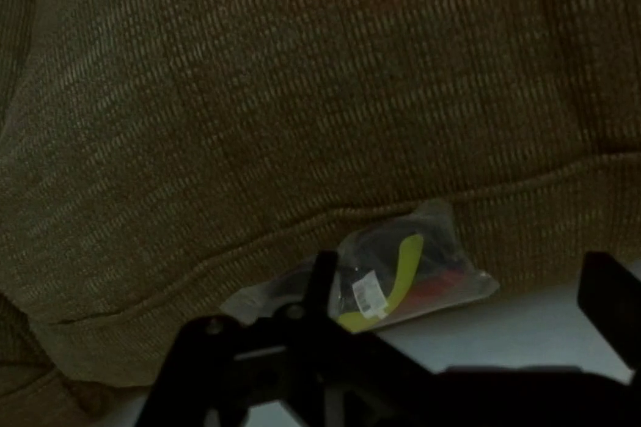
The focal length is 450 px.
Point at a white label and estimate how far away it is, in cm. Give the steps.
Location: (368, 294)
Endpoints: (361, 278), (377, 316)
Size in pixels = √((377 − 361)² + (316 − 278)²) = 41 px
Real size ≈ 2.3 cm
Distance from the camera = focal length × real size ÷ size in pixels = 450 × 2.3 ÷ 41 = 25.2 cm
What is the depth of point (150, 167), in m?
0.246
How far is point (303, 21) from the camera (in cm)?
21.5
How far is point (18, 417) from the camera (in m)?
0.345
